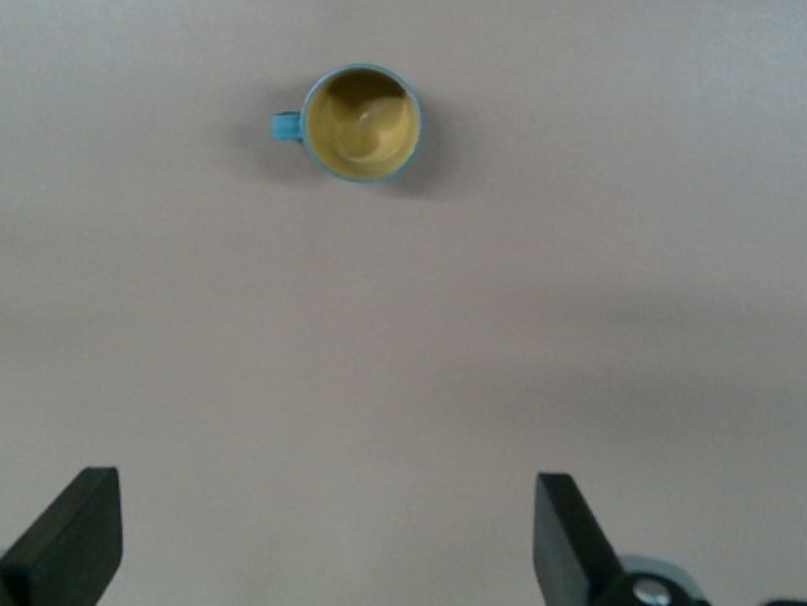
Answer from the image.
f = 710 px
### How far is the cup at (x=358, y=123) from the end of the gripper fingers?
Something like 0.437 m.

